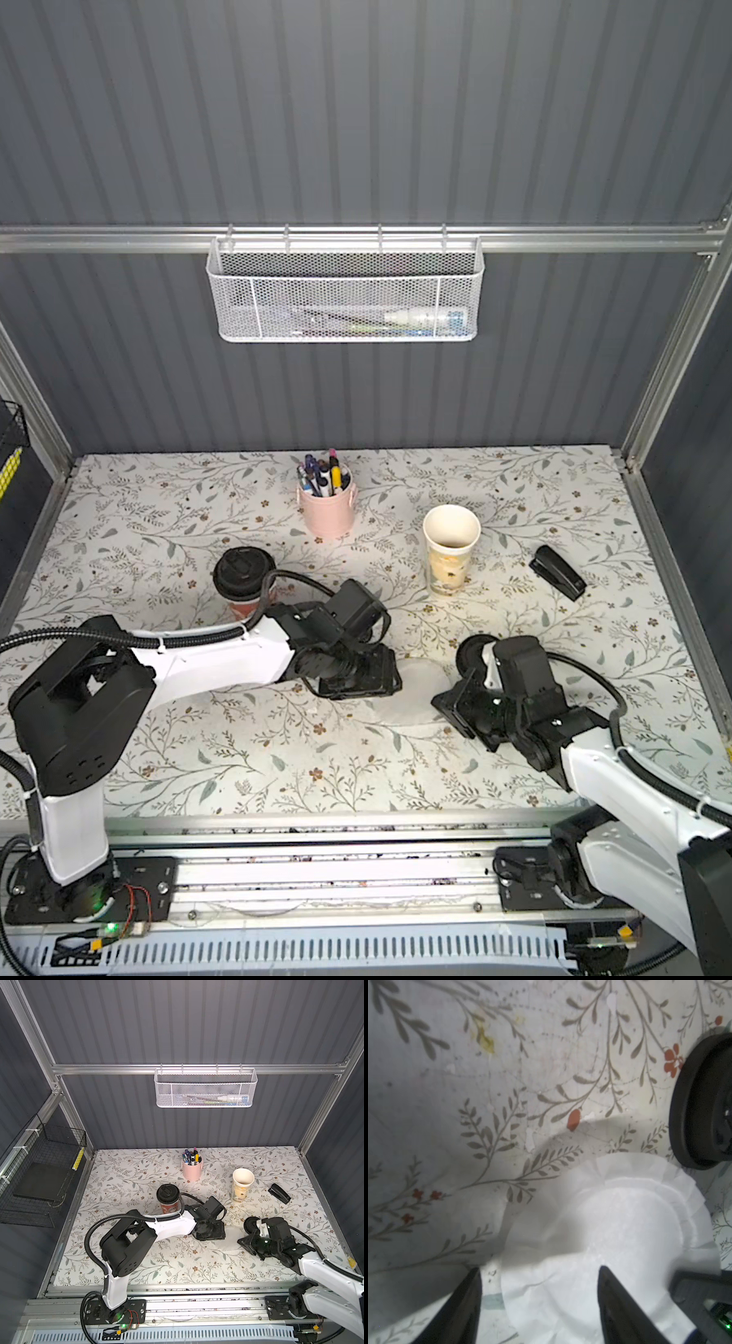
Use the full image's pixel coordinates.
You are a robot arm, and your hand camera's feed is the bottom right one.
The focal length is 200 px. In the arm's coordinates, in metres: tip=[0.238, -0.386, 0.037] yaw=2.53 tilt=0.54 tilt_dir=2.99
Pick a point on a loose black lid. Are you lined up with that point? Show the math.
Loose black lid: at (720, 1103)
Spot straight below the gripper: (530, 1267)
Error right in the image: about 0.122 m
Error up in the image: about 0.073 m
Image right, in the arm's axes = (cos(yaw), sin(yaw)) = (cos(2.53), sin(2.53)) = (-0.819, 0.574)
Image up, in the arm's axes = (-sin(yaw), cos(yaw)) = (-0.574, -0.819)
Move = error right * image right + error up * image up = 0.122 * (-0.819, 0.574) + 0.073 * (-0.574, -0.819) = (-0.142, 0.010) m
Goal = tip + move = (0.238, -0.386) + (-0.142, 0.010) = (0.096, -0.376) m
Length of the move = sqrt((-0.142)^2 + 0.010^2) = 0.142 m
Lined up (within 0.02 m)? 0.142 >= 0.02, so no
